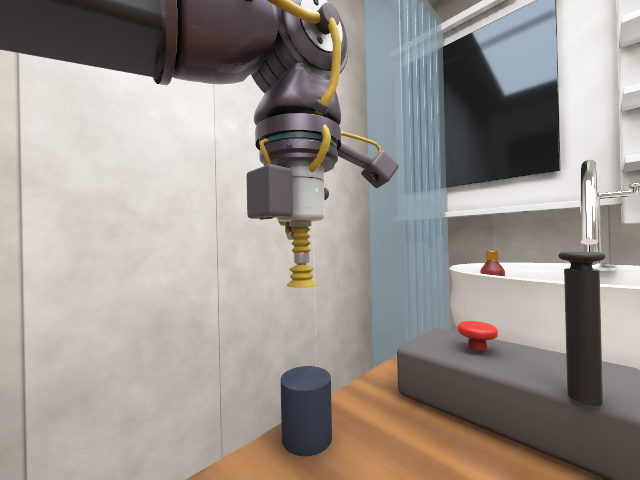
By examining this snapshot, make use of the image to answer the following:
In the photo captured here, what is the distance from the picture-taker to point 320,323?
1.422 metres

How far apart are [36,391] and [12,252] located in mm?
357

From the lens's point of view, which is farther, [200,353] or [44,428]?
[200,353]

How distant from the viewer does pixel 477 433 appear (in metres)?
0.232

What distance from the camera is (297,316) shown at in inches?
51.77

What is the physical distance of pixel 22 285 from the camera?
2.267 ft

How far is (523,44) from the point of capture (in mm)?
1309

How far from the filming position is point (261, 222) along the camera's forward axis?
1184mm

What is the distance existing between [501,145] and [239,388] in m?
1.637

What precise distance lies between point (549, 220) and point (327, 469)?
1.836 meters

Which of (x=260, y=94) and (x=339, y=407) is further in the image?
(x=260, y=94)

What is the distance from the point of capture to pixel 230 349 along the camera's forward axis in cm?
107.5

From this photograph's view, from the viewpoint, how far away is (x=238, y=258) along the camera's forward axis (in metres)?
1.106

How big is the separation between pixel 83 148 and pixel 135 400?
76.0 cm

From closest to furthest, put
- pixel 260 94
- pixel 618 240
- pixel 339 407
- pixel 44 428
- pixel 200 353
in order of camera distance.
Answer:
pixel 339 407
pixel 44 428
pixel 200 353
pixel 260 94
pixel 618 240

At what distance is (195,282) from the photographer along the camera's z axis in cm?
98.6

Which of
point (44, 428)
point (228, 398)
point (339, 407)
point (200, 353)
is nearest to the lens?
point (339, 407)

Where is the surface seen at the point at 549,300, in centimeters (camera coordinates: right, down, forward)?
(46.7, 12.3, 56.5)

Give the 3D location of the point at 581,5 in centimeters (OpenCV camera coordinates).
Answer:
(112.4, -100.8, 119.2)

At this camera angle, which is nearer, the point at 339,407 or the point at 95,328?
the point at 339,407

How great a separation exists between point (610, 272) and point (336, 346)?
1137 millimetres

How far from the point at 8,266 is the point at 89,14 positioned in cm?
86.2

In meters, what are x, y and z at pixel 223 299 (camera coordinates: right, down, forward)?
(-0.368, 0.227, 1.059)
